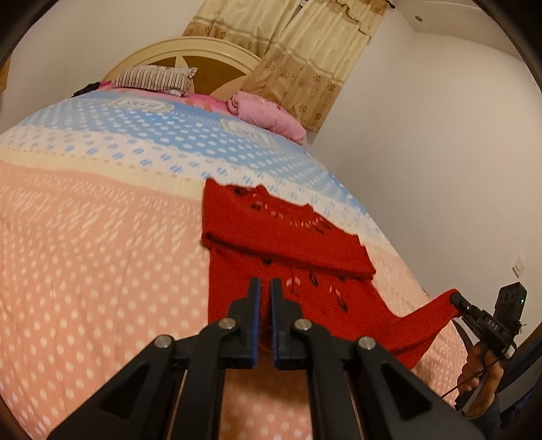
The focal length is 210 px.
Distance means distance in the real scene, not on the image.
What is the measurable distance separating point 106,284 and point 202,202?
23.5 cm

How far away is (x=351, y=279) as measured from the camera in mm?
397

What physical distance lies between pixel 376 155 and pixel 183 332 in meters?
2.063

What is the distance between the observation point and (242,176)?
535mm

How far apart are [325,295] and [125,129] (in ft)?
2.257

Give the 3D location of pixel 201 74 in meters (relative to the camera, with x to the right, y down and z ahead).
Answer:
(-0.523, -1.284, 1.278)

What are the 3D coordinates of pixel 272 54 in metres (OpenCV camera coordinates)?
(0.060, -1.456, 1.244)

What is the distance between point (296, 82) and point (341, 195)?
1.276 m

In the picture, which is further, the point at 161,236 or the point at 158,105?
the point at 158,105

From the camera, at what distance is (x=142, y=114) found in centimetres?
62.7

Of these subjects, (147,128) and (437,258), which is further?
(437,258)

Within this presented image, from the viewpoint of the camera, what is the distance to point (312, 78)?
4.759 feet

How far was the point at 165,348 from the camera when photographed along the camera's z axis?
0.060 m

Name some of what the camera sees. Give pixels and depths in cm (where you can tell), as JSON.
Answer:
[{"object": "rounded cream headboard", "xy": [190, 51]}, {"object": "bed", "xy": [85, 271]}, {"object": "pink quilt", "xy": [268, 113], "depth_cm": 122.9}, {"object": "red sweater", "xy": [271, 234], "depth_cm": 36.9}, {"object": "striped pillow", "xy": [152, 80], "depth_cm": 100.0}]

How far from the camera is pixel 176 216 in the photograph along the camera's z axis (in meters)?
0.322

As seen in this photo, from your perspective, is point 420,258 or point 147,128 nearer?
point 147,128

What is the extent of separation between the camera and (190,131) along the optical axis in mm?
654

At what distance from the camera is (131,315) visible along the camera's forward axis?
0.571 ft
